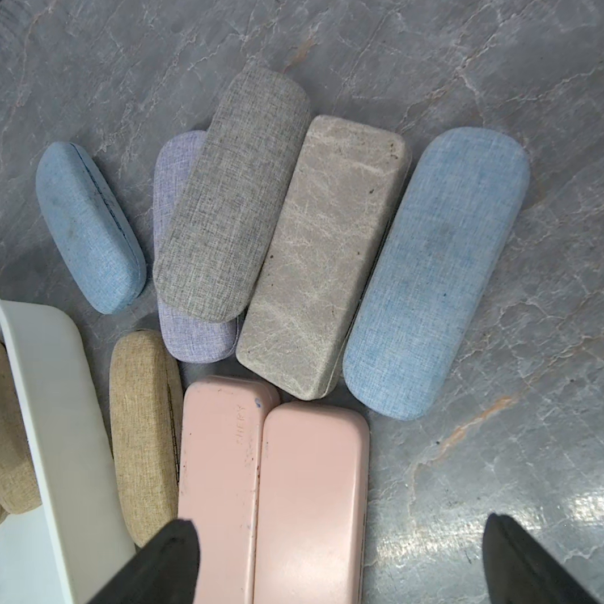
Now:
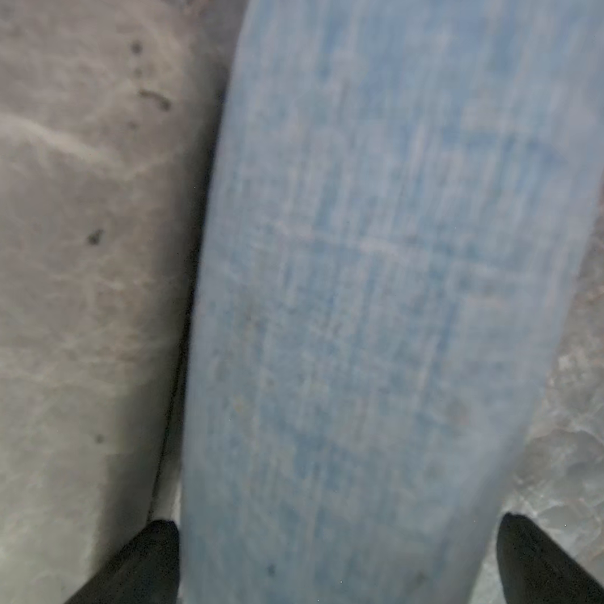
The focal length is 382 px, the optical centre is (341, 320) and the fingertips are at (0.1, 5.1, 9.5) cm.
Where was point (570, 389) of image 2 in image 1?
[527, 283]
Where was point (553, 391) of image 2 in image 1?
[519, 283]
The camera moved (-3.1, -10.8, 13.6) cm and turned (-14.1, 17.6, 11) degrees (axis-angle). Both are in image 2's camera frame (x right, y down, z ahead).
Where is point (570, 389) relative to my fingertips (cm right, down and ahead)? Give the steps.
In image 1: (527, 283)
Lens distortion: small
Without the rotation = (527, 283) rotated by (14.1, -17.6, -11) degrees = (386, 168)
Disparity in y = 168 - 389 = -221 px
Pixels from centre = 168 - 320 = -152 px
Depth = (focal length * move down - pixels from centre * move ahead) / disparity = (382 * (-10.8) - (-152) * 13.6) / (-221) = (-4125.6 - (-2067.2)) / (-221) = -2058.4 / (-221) = 9.3 cm
Right of the camera = (x - centre x) * depth / focal length = (570 - 341) * 9.3 / 382 = 5.6 cm
Down from the camera = (y - centre y) * depth / focal length = (389 - 320) * 9.3 / 382 = 1.7 cm
Offset = (right, down, depth) - fingertips = (5.6, 1.7, 9.3) - (0.1, 5.1, 9.5) = (5.5, -3.4, -0.2) cm
Between the fingers? no
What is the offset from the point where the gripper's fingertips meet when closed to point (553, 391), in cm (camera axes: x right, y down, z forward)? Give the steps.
In image 1: (519, 283)
Lens distortion: small
Without the rotation = (519, 283) rotated by (14.1, -17.6, -11) degrees = (379, 169)
Disparity in y = 169 - 391 = -222 px
Pixels from centre = 169 - 320 = -151 px
Depth = (focal length * move down - pixels from centre * move ahead) / disparity = (382 * (-10.8) - (-151) * 13.6) / (-222) = (-4125.6 - (-2053.6)) / (-222) = -2072 / (-222) = 9.3 cm
Right of the camera = (x - centre x) * depth / focal length = (553 - 341) * 9.3 / 382 = 5.2 cm
Down from the camera = (y - centre y) * depth / focal length = (391 - 320) * 9.3 / 382 = 1.7 cm
Offset = (right, down, depth) - fingertips = (5.2, 1.7, 9.3) - (0.1, 5.1, 9.5) = (5.1, -3.4, -0.2) cm
Between the fingers? no
